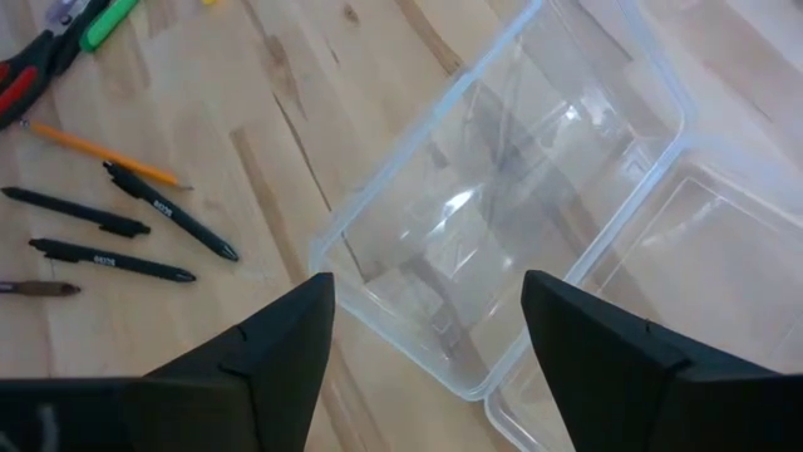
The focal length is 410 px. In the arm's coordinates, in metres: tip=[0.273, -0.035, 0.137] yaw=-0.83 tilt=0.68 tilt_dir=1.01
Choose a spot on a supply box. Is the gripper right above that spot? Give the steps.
Supply box: at (503, 239)
Spot straight below the gripper: (468, 326)
Error right in the image ≈ 0.025 m
Error up in the image ≈ 0.054 m
Image right, in the arm's axes = (cos(yaw), sin(yaw)) = (cos(-0.83), sin(-0.83)) = (0.675, -0.738)
Image up, in the arm's axes = (-sin(yaw), cos(yaw)) = (0.738, 0.675)
Move = error right × image right + error up × image up = 0.025 × (0.675, -0.738) + 0.054 × (0.738, 0.675) = (0.057, 0.018) m
Target = tip + move = (0.273, -0.035) + (0.057, 0.018) = (0.330, -0.017) m
Length of the move = √(0.057² + 0.018²) = 0.060 m
Lined up (within 0.02 m)? 0.060 ≥ 0.02, so no
